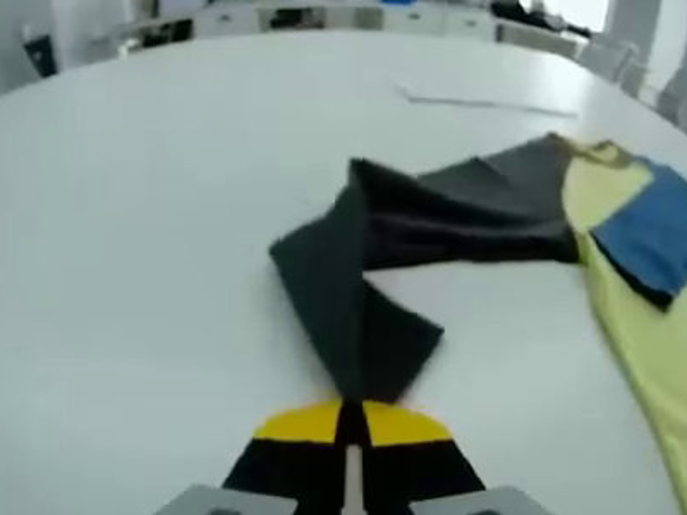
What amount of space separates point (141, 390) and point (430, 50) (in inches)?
32.09

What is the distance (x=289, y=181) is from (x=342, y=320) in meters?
0.156

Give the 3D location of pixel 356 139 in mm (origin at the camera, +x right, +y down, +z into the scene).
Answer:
(12, -112, 335)

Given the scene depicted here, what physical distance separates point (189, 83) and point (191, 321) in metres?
0.475

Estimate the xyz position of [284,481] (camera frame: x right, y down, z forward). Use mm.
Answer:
(-13, 50, 70)

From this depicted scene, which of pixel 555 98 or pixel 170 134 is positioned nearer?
pixel 170 134

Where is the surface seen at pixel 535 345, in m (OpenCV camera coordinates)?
(0.101, 0.047, 0.171)

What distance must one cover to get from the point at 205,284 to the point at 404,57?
2.028 feet

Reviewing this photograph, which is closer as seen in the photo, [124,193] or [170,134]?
[124,193]

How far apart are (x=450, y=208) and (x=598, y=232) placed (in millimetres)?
128

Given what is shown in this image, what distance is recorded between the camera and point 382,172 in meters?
0.226

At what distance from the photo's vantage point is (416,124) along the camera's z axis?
1.211ft

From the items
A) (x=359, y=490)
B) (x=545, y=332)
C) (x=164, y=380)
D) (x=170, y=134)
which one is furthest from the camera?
(x=170, y=134)

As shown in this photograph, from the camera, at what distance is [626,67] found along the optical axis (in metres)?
1.751

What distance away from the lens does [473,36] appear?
2038 mm

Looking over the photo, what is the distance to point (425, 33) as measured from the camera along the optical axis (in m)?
1.977

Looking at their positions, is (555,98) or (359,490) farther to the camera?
(555,98)

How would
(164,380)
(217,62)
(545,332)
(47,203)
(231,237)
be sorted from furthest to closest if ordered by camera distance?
(217,62) → (47,203) → (231,237) → (545,332) → (164,380)

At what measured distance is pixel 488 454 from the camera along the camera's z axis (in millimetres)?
131

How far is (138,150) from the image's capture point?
1.073ft

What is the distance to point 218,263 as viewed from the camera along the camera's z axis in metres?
0.211

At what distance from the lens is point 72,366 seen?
15.1cm

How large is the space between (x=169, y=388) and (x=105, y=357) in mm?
45
